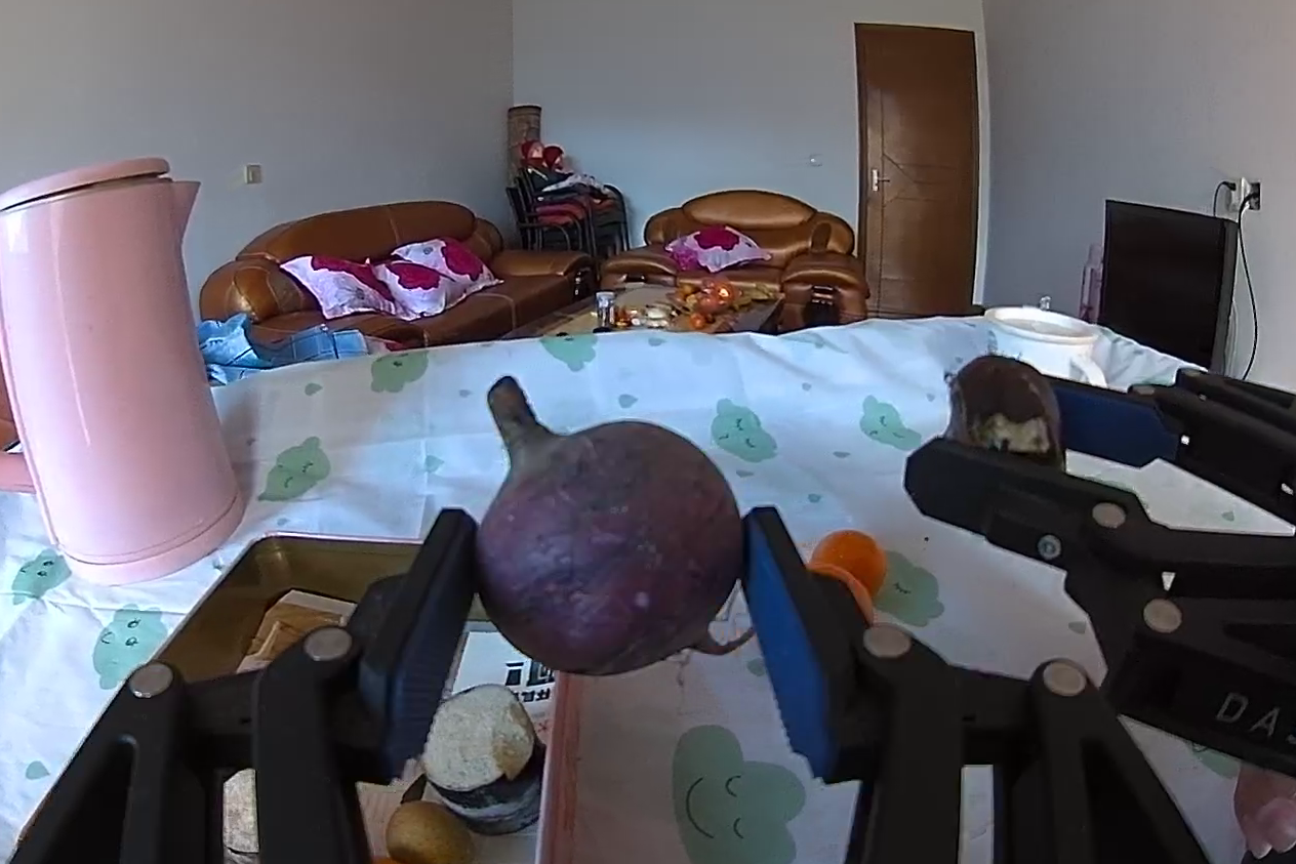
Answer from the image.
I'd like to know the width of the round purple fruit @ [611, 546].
approx. 4.5 centimeters

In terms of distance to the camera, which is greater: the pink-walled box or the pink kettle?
the pink kettle

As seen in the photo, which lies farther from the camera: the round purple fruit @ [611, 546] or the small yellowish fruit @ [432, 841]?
the small yellowish fruit

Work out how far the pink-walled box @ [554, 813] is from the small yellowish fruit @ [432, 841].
approx. 4.1 centimeters

